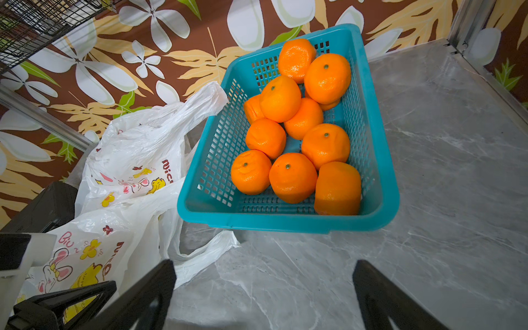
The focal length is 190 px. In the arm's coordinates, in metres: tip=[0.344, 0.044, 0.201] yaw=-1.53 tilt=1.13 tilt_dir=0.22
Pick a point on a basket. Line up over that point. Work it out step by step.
Basket: at (285, 222)
Spot straight below the gripper: (315, 295)
Error right in the image ≈ -0.008 m
Error up in the image ≈ 0.054 m
Image right, in the arm's axes = (cos(yaw), sin(yaw)) = (cos(-1.53), sin(-1.53)) = (0.041, -0.999)
Image up, in the arm's axes = (-sin(yaw), cos(yaw)) = (0.999, 0.041)
Move = error right × image right + error up × image up = -0.008 × (0.041, -0.999) + 0.054 × (0.999, 0.041) = (0.054, 0.010) m
Goal = tip + move = (0.344, 0.044) + (0.054, 0.010) = (0.398, 0.054) m
Distance to move = √(0.054² + 0.010²) = 0.055 m
Lined up to begin with (within 0.02 m)? 0.055 ≥ 0.02, so no
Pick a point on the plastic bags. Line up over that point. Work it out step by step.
Plastic bags: at (137, 148)
Spot straight below the gripper: (315, 295)
Error right in the image ≈ -0.295 m
Error up in the image ≈ 0.225 m
Image right, in the arm's axes = (cos(yaw), sin(yaw)) = (cos(-1.53), sin(-1.53)) = (0.041, -0.999)
Image up, in the arm's axes = (-sin(yaw), cos(yaw)) = (0.999, 0.041)
Move = error right × image right + error up × image up = -0.295 × (0.041, -0.999) + 0.225 × (0.999, 0.041) = (0.213, 0.304) m
Goal = tip + move = (0.344, 0.044) + (0.213, 0.304) = (0.557, 0.348) m
Distance to move = √(0.213² + 0.304²) = 0.371 m
Lined up to begin with (within 0.02 m)? 0.371 ≥ 0.02, so no
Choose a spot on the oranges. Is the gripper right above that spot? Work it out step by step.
Oranges: at (291, 128)
Spot straight below the gripper: (315, 295)
Error right in the image ≈ 0.003 m
Error up in the image ≈ 0.236 m
Image right, in the arm's axes = (cos(yaw), sin(yaw)) = (cos(-1.53), sin(-1.53)) = (0.041, -0.999)
Image up, in the arm's axes = (-sin(yaw), cos(yaw)) = (0.999, 0.041)
Move = error right × image right + error up × image up = 0.003 × (0.041, -0.999) + 0.236 × (0.999, 0.041) = (0.236, 0.007) m
Goal = tip + move = (0.344, 0.044) + (0.236, 0.007) = (0.580, 0.051) m
Distance to move = √(0.236² + 0.007²) = 0.236 m
Lined up (within 0.02 m)? 0.236 ≥ 0.02, so no
